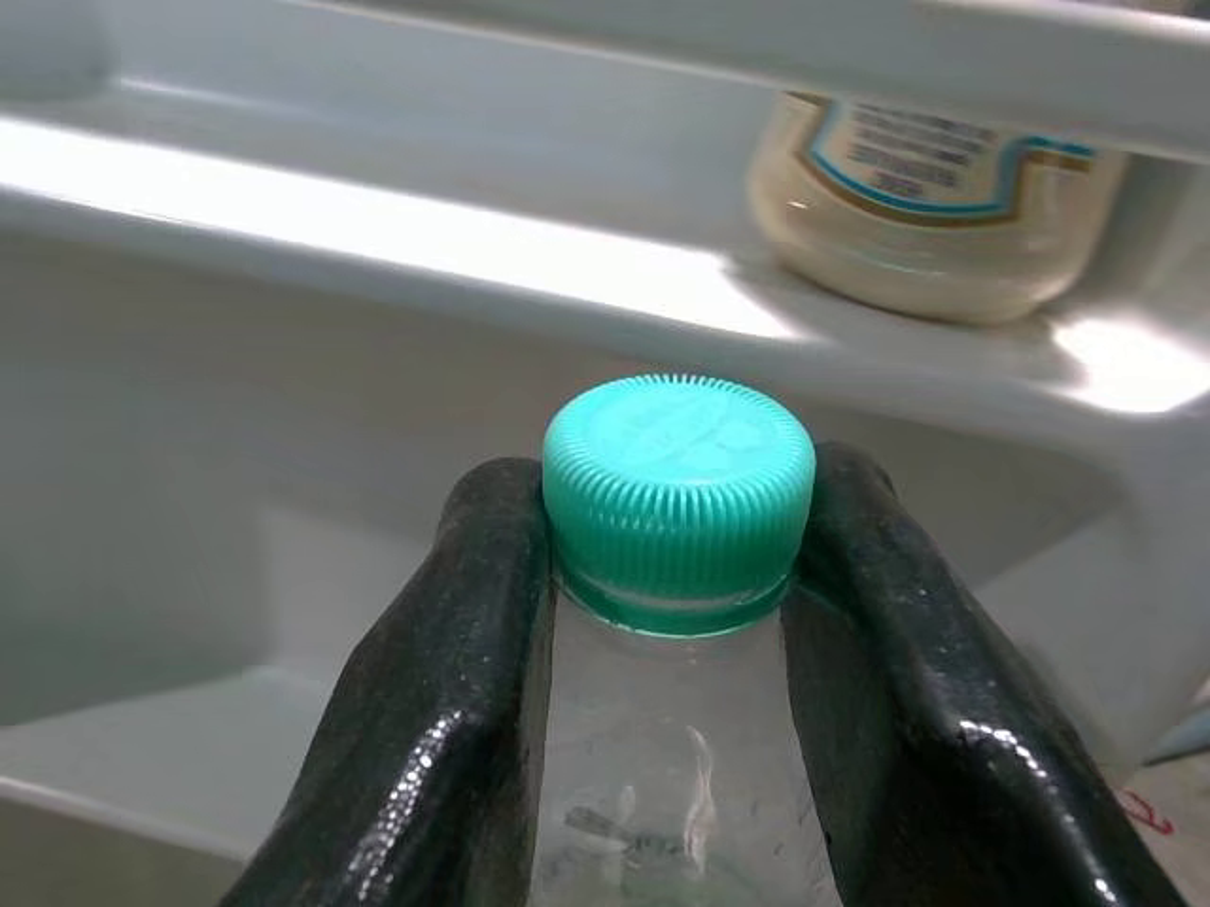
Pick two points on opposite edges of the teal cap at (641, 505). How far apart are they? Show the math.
Actual size ≈ 2.8 cm
Edges: (545, 505), (810, 505)
Apparent size = 810 − 545 = 265 px
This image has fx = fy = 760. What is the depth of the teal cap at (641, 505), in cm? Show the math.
Distance from the camera = focal length × actual size ÷ apparent size = 760 × 2.8 ÷ 265 = 8.0 cm
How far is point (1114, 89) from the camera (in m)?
0.083
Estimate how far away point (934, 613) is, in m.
0.064
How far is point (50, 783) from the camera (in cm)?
24.0
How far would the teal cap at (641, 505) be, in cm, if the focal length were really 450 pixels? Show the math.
Distance from the camera = focal length × actual size ÷ apparent size = 450 × 2.8 ÷ 265 = 4.8 cm
